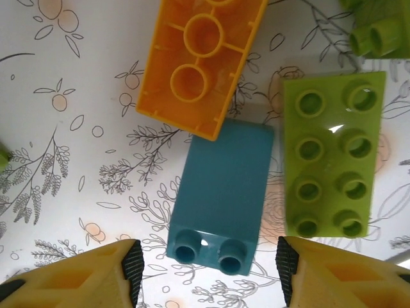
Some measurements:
To grasp the teal brick @ [221, 193], the gripper must open about 3 cm.
Judging from the image, the teal brick @ [221, 193] is about 6 cm long.
The camera depth at the upturned orange brick @ [202, 64] is 9 cm.
Measured from the camera, the teal brick @ [221, 193] is 9 cm away.
The Euclidean distance from the upturned orange brick @ [202, 64] to the teal brick @ [221, 193] measures 5 cm.
